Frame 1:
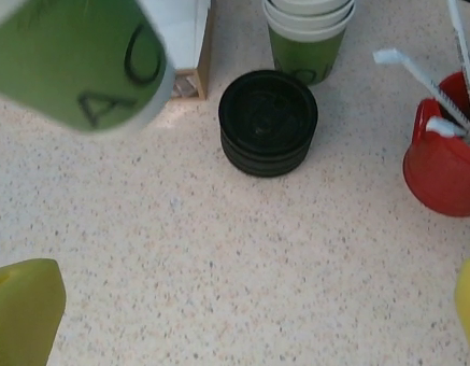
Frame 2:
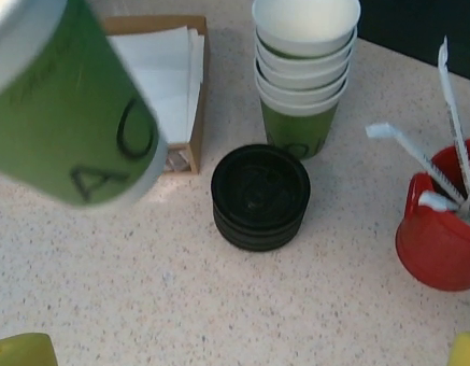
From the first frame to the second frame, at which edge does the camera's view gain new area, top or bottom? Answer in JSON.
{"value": "top"}
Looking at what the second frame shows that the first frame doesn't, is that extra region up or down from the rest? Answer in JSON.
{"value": "up"}
